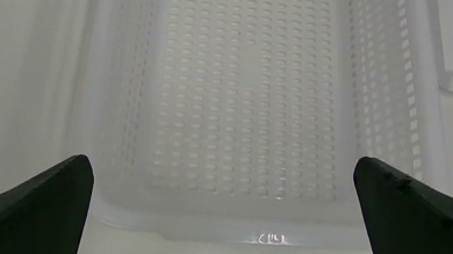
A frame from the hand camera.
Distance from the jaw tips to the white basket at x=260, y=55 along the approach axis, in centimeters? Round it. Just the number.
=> 26
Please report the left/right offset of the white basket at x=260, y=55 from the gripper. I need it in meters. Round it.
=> right 0.03
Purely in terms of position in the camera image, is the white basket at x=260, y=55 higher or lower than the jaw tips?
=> higher
